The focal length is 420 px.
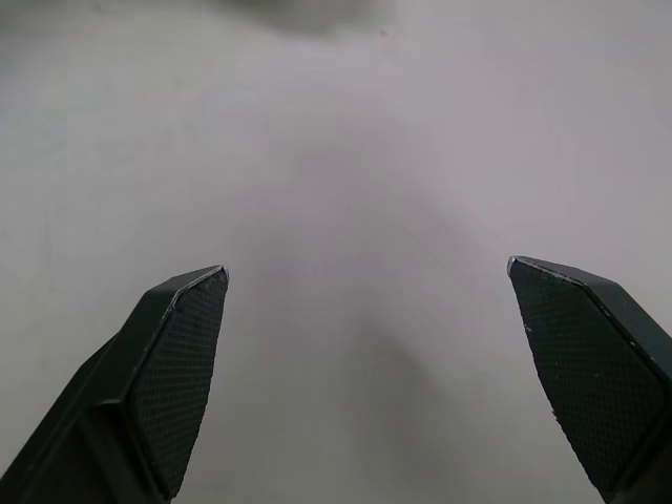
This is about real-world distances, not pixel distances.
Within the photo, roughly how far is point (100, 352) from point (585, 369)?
8.1 cm

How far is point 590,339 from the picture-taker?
70 mm

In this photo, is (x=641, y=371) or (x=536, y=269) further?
(x=536, y=269)

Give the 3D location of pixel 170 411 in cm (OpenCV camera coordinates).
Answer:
(-2.6, 2.6, 6.8)

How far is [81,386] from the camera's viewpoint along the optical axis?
0.192 feet

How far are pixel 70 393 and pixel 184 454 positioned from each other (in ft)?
0.08

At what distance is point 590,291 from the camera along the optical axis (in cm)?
7.2

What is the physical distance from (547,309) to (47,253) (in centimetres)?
18.3

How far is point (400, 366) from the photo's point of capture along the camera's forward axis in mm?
140

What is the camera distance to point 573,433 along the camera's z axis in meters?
0.07

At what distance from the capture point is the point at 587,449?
0.07 meters

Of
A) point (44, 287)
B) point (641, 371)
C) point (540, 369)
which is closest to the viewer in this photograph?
point (641, 371)

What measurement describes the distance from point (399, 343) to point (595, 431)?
0.08m

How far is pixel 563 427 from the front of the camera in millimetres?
79

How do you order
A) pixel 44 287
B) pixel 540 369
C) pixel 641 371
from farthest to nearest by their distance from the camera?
pixel 44 287
pixel 540 369
pixel 641 371

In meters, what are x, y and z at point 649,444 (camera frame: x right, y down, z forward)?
(0.047, 0.028, 0.060)

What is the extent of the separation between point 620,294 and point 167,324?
7.7 centimetres

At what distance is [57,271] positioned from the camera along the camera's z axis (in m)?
0.16

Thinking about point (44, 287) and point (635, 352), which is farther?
point (44, 287)

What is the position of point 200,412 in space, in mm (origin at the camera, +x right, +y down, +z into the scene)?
(-26, 32, 82)

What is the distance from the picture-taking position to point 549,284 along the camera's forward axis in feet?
0.27

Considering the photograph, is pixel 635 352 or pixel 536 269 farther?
pixel 536 269
